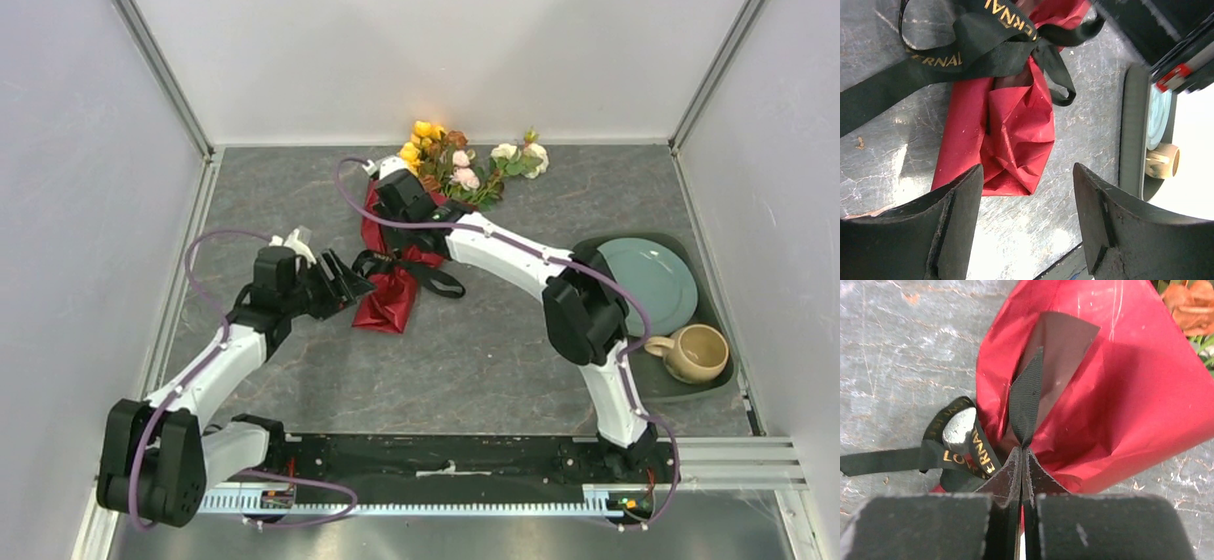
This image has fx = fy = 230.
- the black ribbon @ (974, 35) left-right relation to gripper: left
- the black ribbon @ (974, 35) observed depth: 144 mm
